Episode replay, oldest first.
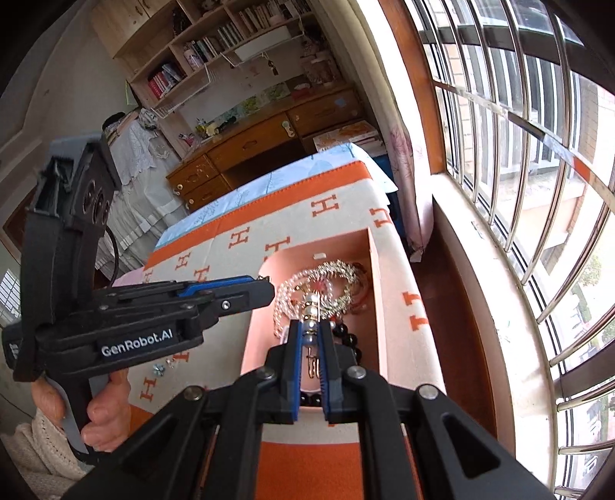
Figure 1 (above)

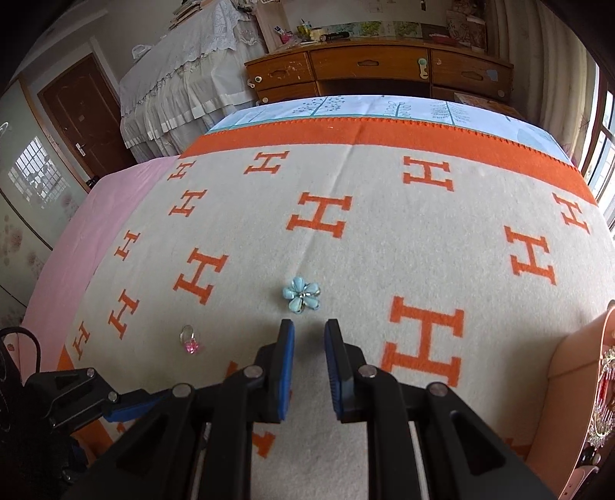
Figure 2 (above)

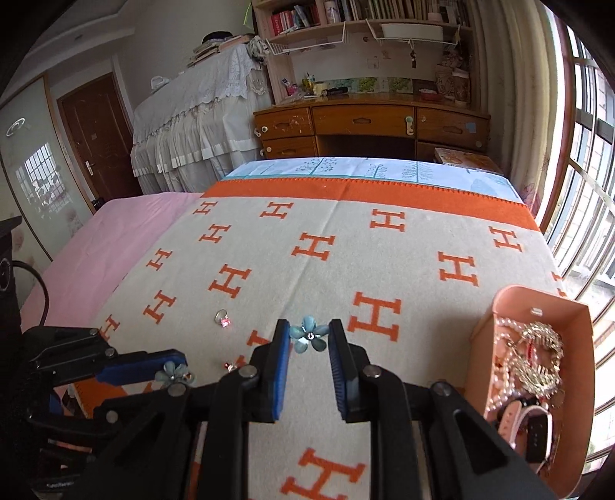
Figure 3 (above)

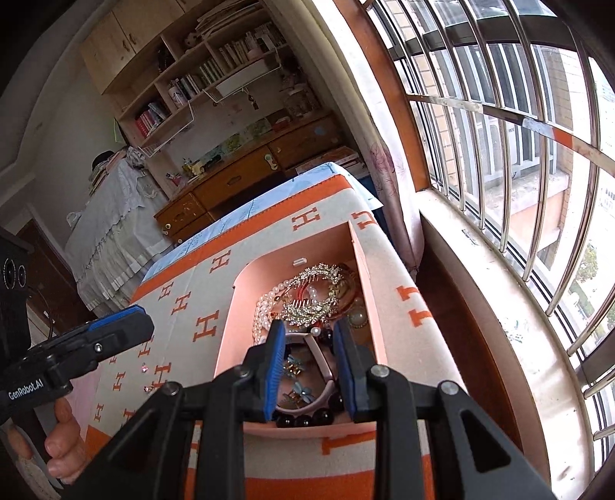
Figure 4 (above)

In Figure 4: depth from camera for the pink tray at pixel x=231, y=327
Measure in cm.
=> Around 20.3 centimeters.
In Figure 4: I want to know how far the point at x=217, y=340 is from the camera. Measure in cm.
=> Around 26.2 centimeters.
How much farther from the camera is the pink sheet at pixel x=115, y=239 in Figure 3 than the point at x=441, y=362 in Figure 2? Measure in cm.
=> 66.0 centimeters.
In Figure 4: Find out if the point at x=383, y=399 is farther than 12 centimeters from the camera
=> No.
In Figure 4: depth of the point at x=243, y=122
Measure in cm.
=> Around 136.9 centimeters.
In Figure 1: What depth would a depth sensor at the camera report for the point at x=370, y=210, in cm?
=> Around 33.1 centimeters.
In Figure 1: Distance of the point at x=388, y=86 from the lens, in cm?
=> Around 47.6 centimeters.
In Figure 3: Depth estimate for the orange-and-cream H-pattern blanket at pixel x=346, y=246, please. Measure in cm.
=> Around 27.7 centimeters.
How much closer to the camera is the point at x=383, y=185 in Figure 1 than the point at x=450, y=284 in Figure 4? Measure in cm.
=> 16.7 centimeters.
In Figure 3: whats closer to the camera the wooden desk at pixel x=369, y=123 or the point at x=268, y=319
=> The point at x=268, y=319.
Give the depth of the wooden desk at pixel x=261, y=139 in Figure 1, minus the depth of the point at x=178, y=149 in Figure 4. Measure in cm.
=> -38.2 centimeters.
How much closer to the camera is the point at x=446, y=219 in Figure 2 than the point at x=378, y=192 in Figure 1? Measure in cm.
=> 20.1 centimeters.
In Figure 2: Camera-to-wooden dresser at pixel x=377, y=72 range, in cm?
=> Around 67.4 centimeters.
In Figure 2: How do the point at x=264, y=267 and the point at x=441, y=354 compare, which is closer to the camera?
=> The point at x=441, y=354.
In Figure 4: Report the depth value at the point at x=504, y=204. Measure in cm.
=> Around 40.3 centimeters.
